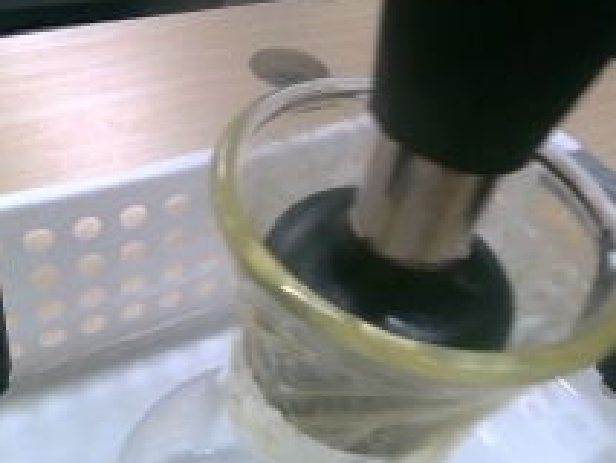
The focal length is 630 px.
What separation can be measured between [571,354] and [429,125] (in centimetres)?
2.6

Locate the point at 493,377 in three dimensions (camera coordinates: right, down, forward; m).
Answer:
(0.018, 0.014, 0.065)

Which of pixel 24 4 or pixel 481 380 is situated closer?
pixel 481 380

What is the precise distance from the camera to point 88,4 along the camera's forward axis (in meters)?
0.848

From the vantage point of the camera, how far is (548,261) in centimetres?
8.7

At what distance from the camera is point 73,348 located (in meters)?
0.204

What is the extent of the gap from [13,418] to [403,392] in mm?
164

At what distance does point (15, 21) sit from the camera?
808mm

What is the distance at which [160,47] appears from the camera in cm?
37.3

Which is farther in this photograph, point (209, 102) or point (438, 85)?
point (209, 102)

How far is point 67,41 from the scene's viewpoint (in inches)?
14.07

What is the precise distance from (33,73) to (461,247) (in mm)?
316

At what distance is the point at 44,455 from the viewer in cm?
18.6

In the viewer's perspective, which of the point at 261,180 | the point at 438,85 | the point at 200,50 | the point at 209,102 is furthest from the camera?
the point at 200,50

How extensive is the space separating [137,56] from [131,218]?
211mm

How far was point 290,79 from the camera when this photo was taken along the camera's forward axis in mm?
377

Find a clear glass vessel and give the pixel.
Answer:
(409,360)

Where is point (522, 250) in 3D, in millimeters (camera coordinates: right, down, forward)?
(29, 2, 89)
